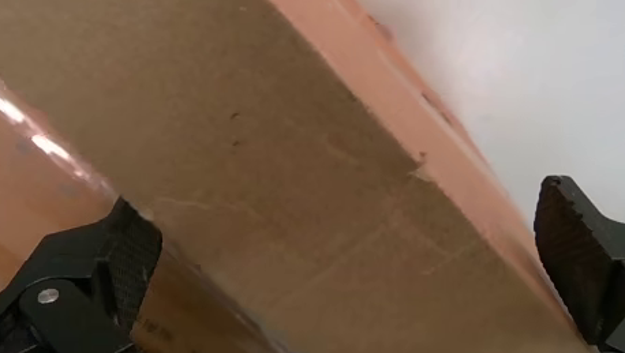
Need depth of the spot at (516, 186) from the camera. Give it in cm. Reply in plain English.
Roughly 36.2 cm.

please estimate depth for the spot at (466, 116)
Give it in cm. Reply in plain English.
34.1 cm, roughly.

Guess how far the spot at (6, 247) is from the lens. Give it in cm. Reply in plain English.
I'd estimate 19.3 cm.

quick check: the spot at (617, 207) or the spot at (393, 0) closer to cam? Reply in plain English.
That would be the spot at (393, 0).

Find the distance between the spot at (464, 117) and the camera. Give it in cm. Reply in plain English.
About 34.2 cm from the camera.

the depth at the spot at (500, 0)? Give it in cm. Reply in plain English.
The camera is 31.5 cm from the spot at (500, 0).

